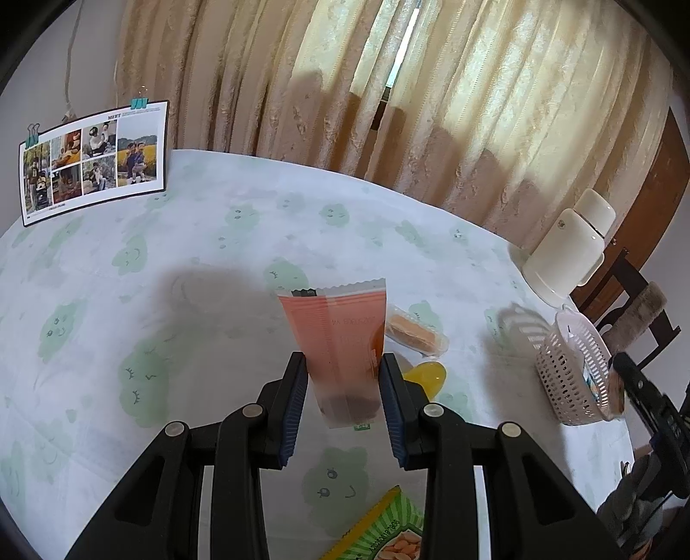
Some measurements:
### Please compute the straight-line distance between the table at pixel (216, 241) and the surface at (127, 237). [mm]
about 120 mm

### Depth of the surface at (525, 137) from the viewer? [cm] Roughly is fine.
about 67 cm

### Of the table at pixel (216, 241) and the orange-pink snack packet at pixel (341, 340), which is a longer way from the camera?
the table

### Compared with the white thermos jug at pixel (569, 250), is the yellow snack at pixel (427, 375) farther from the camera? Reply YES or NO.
NO

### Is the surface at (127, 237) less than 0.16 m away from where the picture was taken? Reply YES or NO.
NO

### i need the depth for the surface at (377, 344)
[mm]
about 114 mm

